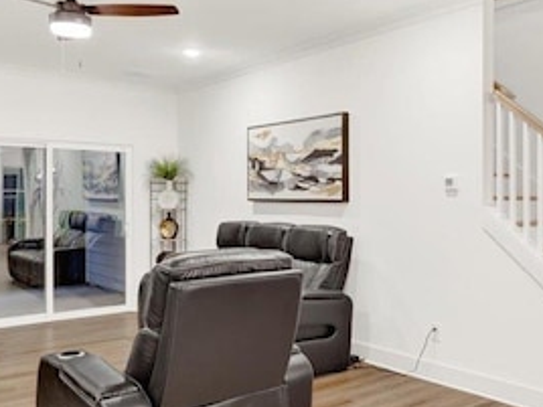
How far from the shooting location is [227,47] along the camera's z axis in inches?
230

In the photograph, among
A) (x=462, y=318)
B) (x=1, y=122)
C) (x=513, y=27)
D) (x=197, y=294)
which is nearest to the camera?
(x=197, y=294)

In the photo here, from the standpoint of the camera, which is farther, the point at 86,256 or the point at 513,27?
the point at 86,256

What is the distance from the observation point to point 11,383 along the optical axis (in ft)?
15.5

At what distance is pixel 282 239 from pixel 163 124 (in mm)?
3051

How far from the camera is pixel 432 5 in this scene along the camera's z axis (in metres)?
4.30

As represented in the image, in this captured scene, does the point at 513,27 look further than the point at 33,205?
No

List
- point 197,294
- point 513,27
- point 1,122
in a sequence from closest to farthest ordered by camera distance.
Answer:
point 197,294, point 513,27, point 1,122

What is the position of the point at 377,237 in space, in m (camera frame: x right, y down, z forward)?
(0.91, 0.29, 4.95)

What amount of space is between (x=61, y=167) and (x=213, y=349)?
17.8ft

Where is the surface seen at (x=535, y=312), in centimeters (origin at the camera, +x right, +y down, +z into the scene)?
(171, 71, 366)

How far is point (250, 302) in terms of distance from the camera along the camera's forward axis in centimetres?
244

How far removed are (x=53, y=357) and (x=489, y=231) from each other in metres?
2.74

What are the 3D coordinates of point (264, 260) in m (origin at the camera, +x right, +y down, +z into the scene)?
(-0.01, 0.23, 2.50)

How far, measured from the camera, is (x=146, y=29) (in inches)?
208

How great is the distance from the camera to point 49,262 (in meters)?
7.16

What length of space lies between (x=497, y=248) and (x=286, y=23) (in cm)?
251

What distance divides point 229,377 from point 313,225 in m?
3.08

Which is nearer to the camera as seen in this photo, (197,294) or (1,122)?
(197,294)

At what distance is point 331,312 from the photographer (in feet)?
15.3

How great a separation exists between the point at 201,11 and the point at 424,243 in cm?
248

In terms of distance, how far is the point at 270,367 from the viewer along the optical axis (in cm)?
263

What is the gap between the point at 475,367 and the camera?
407cm
